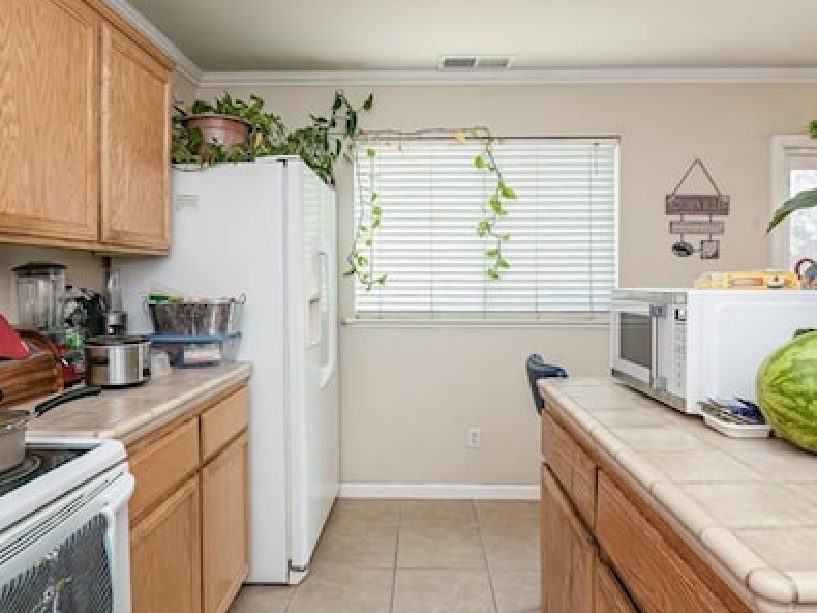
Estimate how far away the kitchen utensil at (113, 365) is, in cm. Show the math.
Endpoints: (84, 361), (150, 361)
True size ≈ 21.7 cm
Size in pixels = 150 - 84 = 66 px
Focal length ≈ 590 px
Distance = focal length × true size / size in pixels = 590 × 21.7 / 66 = 194.0 cm
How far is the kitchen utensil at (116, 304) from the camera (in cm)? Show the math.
Endpoints: (112, 266), (114, 335)
True size ≈ 29.2 cm
Size in pixels = √((114 - 112)² + (335 - 266)²) = 69 px
Distance = focal length × true size / size in pixels = 590 × 29.2 / 69 = 249.7 cm
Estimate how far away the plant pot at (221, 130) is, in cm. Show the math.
Endpoints: (184, 125), (249, 133)
True size ≈ 28.8 cm
Size in pixels = √((249 - 184)² + (133 - 125)²) = 65 px
Distance = focal length × true size / size in pixels = 590 × 28.8 / 65 = 261.4 cm
